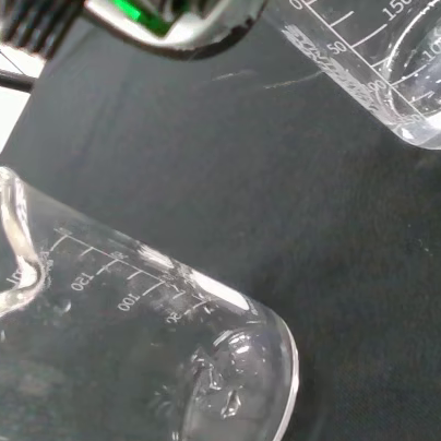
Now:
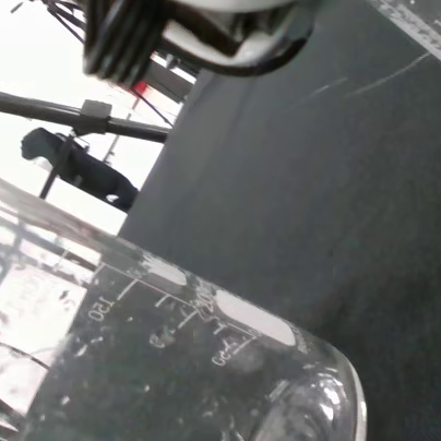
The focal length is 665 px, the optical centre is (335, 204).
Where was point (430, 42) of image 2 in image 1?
[355, 93]
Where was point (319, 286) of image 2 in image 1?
[244, 257]
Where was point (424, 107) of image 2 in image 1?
[330, 117]
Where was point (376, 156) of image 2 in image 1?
[288, 152]
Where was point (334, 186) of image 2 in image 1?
[250, 171]
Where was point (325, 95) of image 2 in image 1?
[231, 82]
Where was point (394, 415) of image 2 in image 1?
[320, 356]
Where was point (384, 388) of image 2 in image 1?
[311, 337]
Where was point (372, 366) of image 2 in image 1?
[299, 321]
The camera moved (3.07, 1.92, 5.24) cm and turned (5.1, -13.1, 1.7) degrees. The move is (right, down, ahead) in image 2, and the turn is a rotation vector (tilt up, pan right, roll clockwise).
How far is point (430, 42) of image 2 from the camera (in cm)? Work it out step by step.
Match in image 1: (355, 93)
Lens distortion: small
Without the rotation = (355, 93) rotated by (-5.1, 13.1, -1.7) degrees = (507, 148)
Shift in y = 148 - 42 = 106 px
Pixels from centre = 148 - 204 = -56 px
Depth = (focal length · move down - pixels from centre · move ahead) / shift = (665 · 1.92 - (-56) · 5.24) / 106 = (1276.8 - (-293.44)) / 106 = 1570.24 / 106 = 14.8 cm
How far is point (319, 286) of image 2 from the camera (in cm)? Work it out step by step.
Match in image 1: (244, 257)
Lens distortion: small
Without the rotation = (244, 257) rotated by (-5.1, 13.1, -1.7) degrees = (399, 317)
Shift in x = 399 - 319 = 80 px
Pixels from centre = 399 - 335 = 64 px
Depth = (focal length · move right - pixels from centre · move ahead) / shift = (665 · 3.07 - 64 · 5.24) / 80 = (2041.55 - 335.36) / 80 = 1706.19 / 80 = 21.3 cm
